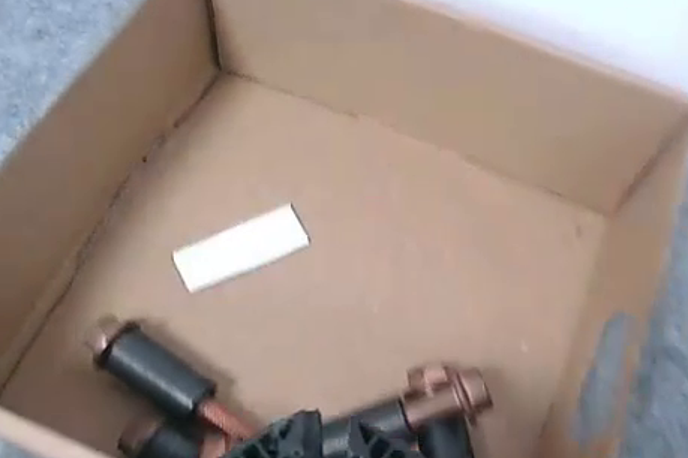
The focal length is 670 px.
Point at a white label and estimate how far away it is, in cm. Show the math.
Location: (240, 246)
Endpoints: (179, 274), (301, 224)
Span in pixels = √((301 − 179)² + (274 − 224)²) = 132 px
Physical span ≈ 5.2 cm
Distance from the camera = focal length × physical span / span in pixels = 670 × 5.2 / 132 = 26.4 cm
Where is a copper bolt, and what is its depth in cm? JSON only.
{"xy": [155, 368], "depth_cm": 22.7}
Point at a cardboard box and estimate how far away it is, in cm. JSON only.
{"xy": [363, 81], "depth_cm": 28.3}
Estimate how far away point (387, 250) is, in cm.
27.6
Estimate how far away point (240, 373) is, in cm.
24.8
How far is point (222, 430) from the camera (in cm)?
23.0
